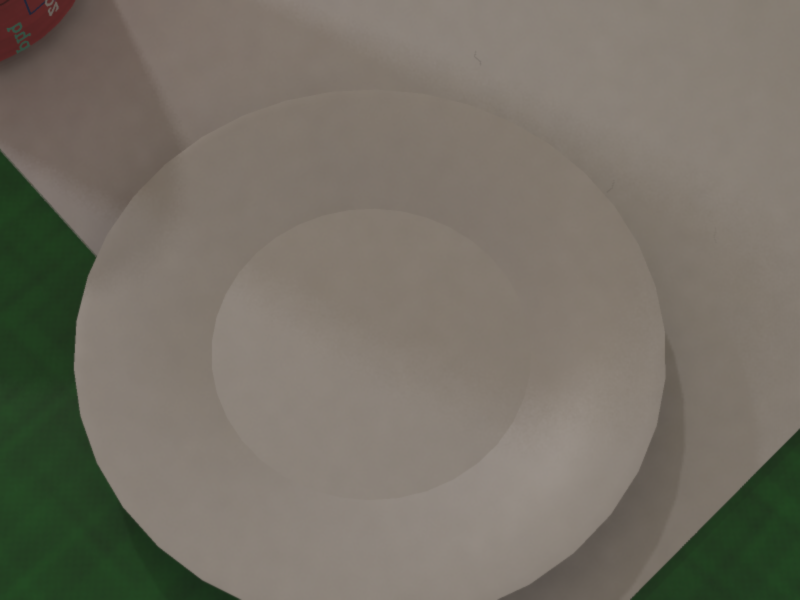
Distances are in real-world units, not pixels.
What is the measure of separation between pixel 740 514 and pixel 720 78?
14.5 centimetres

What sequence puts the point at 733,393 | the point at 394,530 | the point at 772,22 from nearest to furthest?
the point at 394,530, the point at 733,393, the point at 772,22

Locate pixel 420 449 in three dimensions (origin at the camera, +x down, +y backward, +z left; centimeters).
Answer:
(4.0, -30.3, -0.5)

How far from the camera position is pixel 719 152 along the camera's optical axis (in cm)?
35.4

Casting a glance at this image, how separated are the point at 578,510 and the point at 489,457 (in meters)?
0.03

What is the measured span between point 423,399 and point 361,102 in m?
0.09

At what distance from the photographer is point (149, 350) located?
30.6cm

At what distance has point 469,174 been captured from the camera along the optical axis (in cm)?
33.5

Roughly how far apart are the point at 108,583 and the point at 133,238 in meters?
0.09

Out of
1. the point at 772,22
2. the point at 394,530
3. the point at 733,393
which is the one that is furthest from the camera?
the point at 772,22

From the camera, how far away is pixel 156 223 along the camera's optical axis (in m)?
0.32

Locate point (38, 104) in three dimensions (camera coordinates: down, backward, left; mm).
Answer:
(-62, -356, 114)

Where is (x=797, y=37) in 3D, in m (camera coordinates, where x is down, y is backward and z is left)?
(-0.087, -0.376, -0.132)

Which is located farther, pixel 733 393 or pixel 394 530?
pixel 733 393

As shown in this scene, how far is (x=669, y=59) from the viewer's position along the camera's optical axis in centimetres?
37.0

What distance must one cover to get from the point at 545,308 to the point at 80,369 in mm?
128

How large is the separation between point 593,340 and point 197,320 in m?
0.11

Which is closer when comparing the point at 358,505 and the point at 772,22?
the point at 358,505

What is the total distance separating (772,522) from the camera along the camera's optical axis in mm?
303

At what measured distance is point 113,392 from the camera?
297 mm

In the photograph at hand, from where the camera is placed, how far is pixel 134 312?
310 mm

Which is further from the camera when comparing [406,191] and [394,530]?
[406,191]

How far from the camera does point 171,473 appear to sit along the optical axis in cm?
28.9
